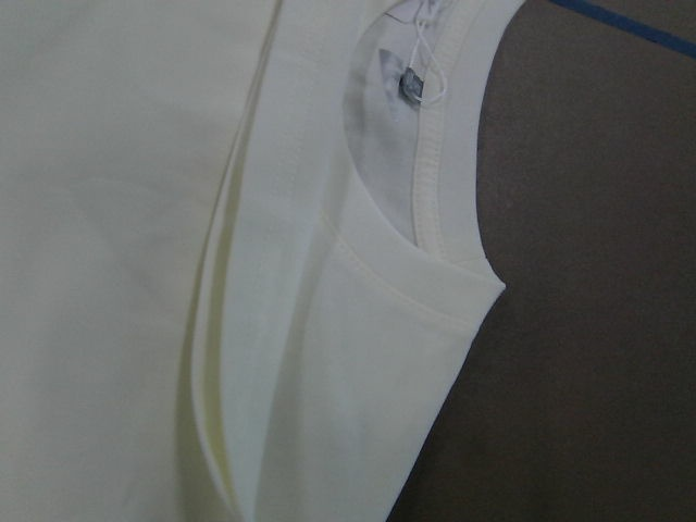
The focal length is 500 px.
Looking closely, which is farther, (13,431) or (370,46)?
(370,46)

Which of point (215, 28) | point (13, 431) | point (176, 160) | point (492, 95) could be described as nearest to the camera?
point (13, 431)

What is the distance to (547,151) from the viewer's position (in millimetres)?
233

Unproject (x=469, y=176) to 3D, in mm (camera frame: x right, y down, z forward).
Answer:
(52, -36, 219)

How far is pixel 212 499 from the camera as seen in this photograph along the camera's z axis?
15.9cm

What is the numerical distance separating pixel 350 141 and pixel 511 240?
8.0 cm

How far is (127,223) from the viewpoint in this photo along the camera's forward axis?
17.8cm

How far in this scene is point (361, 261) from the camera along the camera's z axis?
195 millimetres

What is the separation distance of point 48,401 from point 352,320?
103 mm

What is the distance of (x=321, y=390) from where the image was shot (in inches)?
6.97

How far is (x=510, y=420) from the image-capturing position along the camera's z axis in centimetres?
18.9

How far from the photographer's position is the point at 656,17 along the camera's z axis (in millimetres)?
276

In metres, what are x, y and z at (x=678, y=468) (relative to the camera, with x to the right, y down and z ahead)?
(0.129, 0.082, 0.196)

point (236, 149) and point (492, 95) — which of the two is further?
point (492, 95)

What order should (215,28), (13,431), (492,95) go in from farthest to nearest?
(492,95), (215,28), (13,431)

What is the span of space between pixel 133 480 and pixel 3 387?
0.163ft

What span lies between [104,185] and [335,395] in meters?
0.112

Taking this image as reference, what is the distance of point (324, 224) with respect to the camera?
0.644 ft

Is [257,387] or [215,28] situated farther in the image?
[215,28]

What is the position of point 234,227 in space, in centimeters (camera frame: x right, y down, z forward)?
(-4.3, -1.2, 18.8)

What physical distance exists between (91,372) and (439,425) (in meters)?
0.121

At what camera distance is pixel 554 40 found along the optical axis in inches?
10.06

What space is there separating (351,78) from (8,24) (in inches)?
5.46
